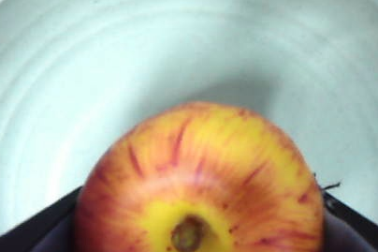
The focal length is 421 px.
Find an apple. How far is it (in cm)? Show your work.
Pixel: (199, 240)
Edge pixels: (75, 222), (322, 222)
Span in the image = 322 - 75 = 247 px
Real span ≈ 6.3 cm
Distance = focal length · real span / span in the image = 421 · 6.3 / 247 = 10.7 cm
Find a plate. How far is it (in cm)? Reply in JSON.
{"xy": [176, 34], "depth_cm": 16.2}
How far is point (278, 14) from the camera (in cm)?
15.9
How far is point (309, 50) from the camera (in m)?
0.162
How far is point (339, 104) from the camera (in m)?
0.166
